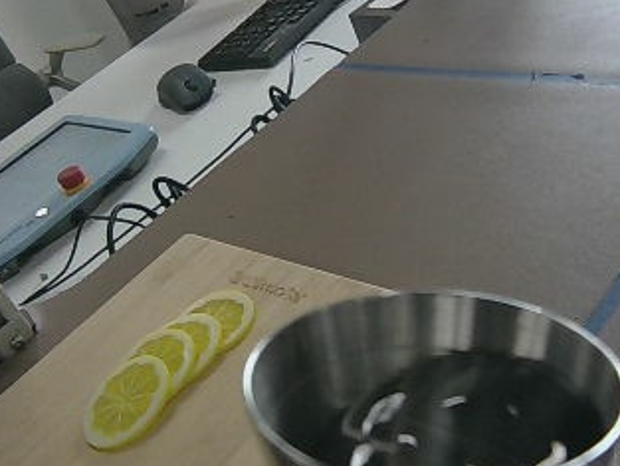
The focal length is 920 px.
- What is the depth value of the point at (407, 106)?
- 0.745 meters
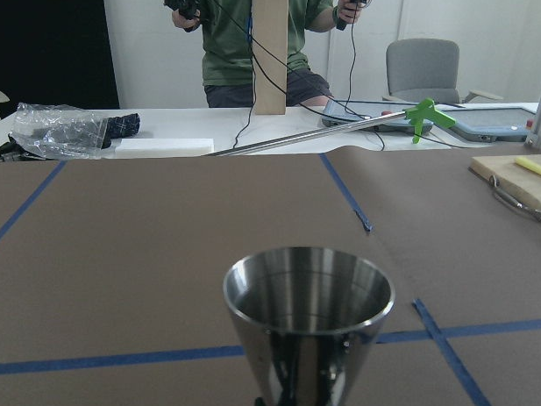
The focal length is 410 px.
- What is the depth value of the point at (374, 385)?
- 0.279 meters
